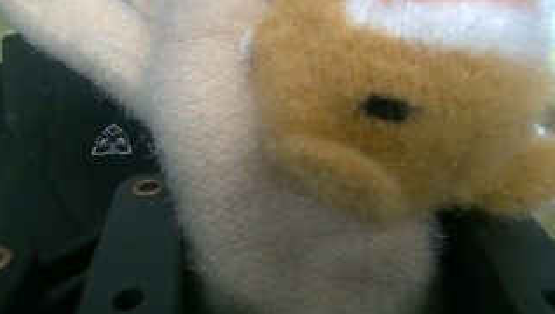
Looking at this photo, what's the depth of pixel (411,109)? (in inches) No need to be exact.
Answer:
About 2 in.
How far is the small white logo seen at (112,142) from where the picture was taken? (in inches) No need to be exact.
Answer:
About 6 in.
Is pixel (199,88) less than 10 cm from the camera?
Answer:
Yes.
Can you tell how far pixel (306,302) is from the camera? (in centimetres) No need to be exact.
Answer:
About 7 cm.
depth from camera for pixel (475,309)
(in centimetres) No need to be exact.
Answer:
About 6 cm.
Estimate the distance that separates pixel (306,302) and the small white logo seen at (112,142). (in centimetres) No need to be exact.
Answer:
About 11 cm.
